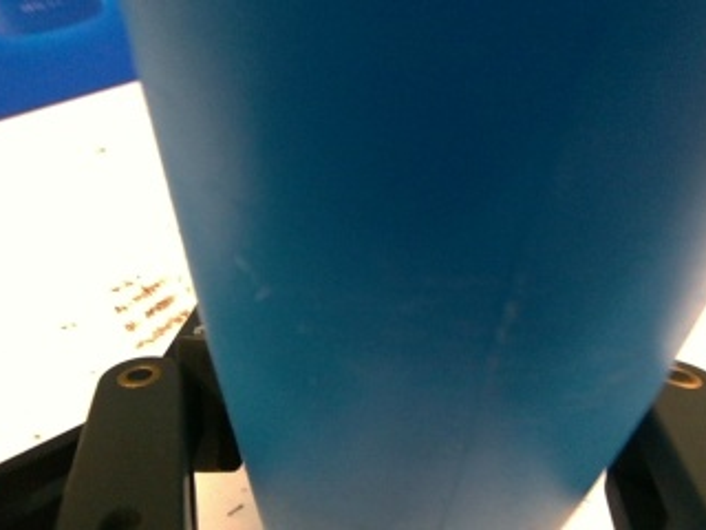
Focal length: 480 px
Query: Need to know the nearer one: the spot at (95, 330) or the spot at (1, 29). Use a full sentence.
Result: Looking at the spot at (95, 330) and the spot at (1, 29), what sits nearer the lens is the spot at (95, 330).
Query: Which sits closer to the camera, the spot at (570, 338) or the spot at (49, 76), in this frame? Use a full sentence.
Result: Of the spot at (49, 76) and the spot at (570, 338), the one nearer the lens is the spot at (570, 338).
Query: Give me the depth of the spot at (457, 347). Use a full sentence.
Result: Seen from the camera, the spot at (457, 347) lies at a depth of 4.7 cm.
Query: Now determine: the spot at (151, 418) or the spot at (435, 104), which is farther from the camera? Use a full sentence.
Result: Between the spot at (151, 418) and the spot at (435, 104), the greater distance from the camera belongs to the spot at (151, 418).
Query: How much is the distance from the spot at (435, 104) to the spot at (1, 29)? Use a full sentence.
Result: The segment joining the spot at (435, 104) and the spot at (1, 29) has a length of 34.5 cm.
